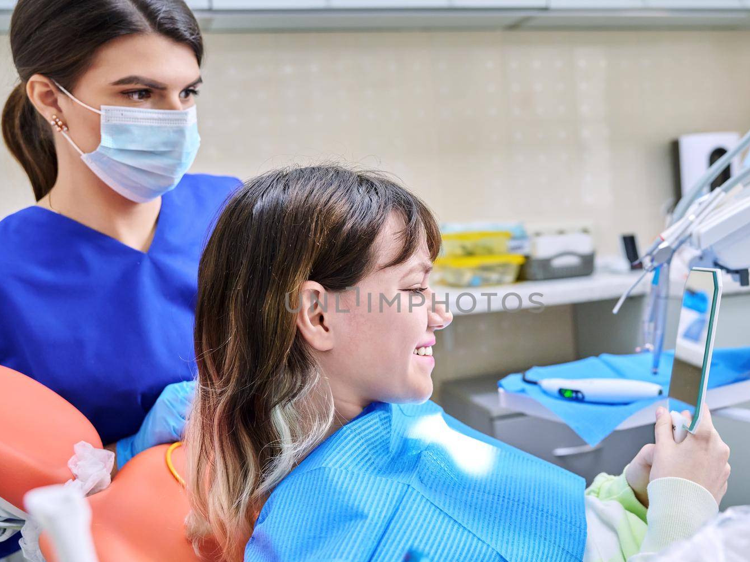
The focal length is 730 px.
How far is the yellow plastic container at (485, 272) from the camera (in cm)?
254.1
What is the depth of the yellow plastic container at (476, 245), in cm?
253.7
